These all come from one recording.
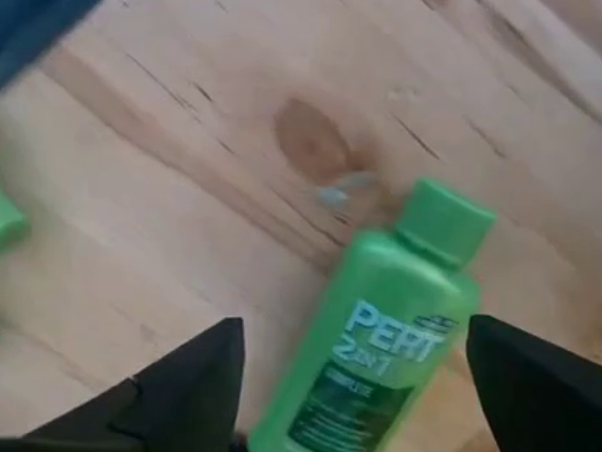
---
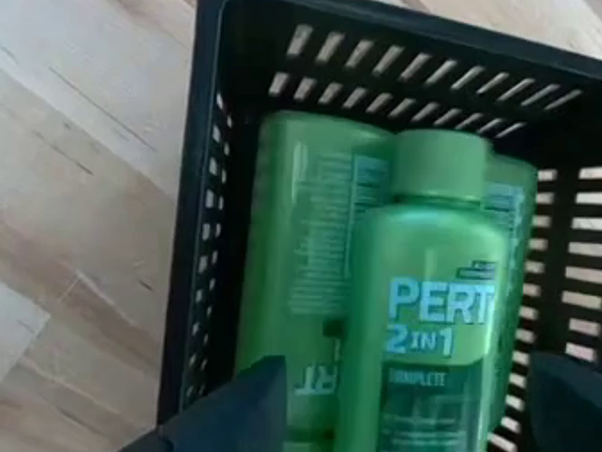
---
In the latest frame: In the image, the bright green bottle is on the right.
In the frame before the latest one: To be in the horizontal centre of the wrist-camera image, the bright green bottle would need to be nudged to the left.
